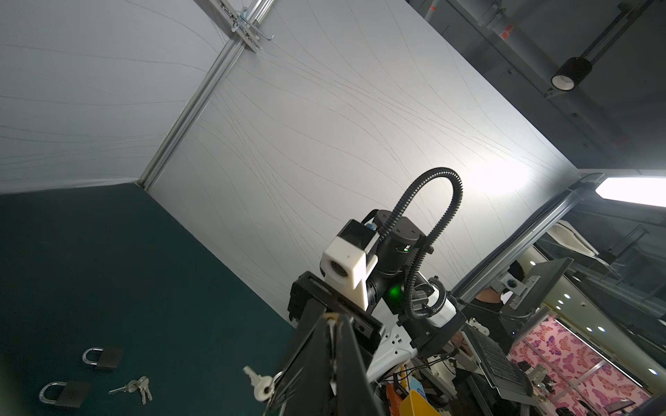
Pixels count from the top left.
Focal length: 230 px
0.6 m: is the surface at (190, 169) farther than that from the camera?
Yep
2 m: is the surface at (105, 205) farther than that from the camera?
Nope
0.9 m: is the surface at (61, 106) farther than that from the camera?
Nope
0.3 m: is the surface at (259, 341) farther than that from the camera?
Yep
